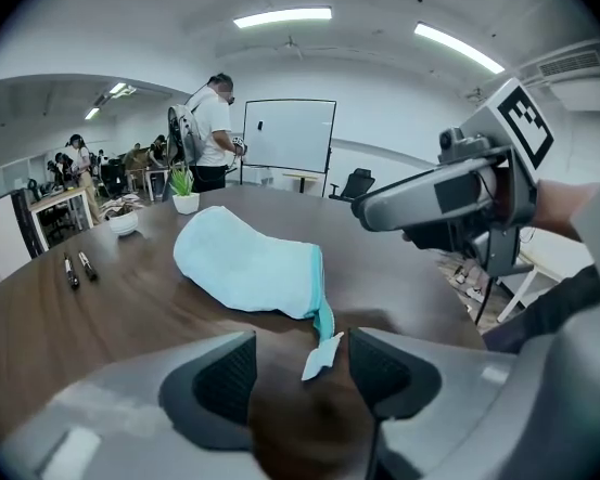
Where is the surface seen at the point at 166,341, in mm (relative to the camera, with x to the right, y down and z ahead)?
(-114, 85, 101)

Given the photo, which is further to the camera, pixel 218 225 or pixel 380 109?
pixel 380 109

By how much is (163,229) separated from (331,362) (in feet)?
1.213

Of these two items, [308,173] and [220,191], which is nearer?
[220,191]

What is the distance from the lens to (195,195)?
1.220 feet

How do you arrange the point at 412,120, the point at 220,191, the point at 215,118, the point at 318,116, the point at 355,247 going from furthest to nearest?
the point at 412,120, the point at 318,116, the point at 215,118, the point at 220,191, the point at 355,247

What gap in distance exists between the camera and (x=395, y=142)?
240.3 centimetres

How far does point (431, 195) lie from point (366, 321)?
132 millimetres

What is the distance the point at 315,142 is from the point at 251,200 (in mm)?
1674

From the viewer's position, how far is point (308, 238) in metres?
0.320

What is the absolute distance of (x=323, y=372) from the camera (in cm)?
10.3

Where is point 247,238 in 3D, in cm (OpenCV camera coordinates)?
(-6.7, -0.2, 20.6)

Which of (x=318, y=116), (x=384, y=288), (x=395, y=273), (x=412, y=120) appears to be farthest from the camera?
(x=412, y=120)

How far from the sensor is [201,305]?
0.145 metres

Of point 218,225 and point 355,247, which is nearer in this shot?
point 218,225

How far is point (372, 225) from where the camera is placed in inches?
5.45

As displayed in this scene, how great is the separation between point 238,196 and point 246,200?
0.232ft

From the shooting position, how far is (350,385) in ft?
0.309

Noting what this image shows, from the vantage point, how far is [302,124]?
1.742 metres

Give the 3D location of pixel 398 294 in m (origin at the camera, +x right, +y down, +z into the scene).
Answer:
(0.134, 0.073, 0.196)

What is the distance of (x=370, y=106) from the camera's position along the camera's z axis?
227.2cm

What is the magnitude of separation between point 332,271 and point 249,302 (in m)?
0.129

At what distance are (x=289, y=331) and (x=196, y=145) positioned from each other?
1463 mm
